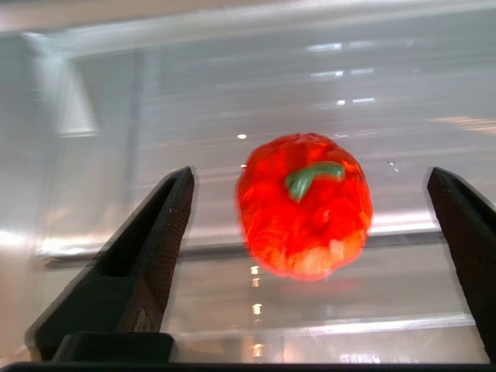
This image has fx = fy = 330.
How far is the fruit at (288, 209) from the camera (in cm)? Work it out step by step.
True span ≈ 7.1 cm
Edges: (239, 219), (370, 194)
Span in the image = sqrt((370 - 239)^2 + (219 - 194)^2) = 133 px
Depth = focal length * true span / span in the image = 330 * 7.1 / 133 = 17.6 cm
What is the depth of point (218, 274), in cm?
27.6
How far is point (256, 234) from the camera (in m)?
0.173
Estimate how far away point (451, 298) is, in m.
0.257
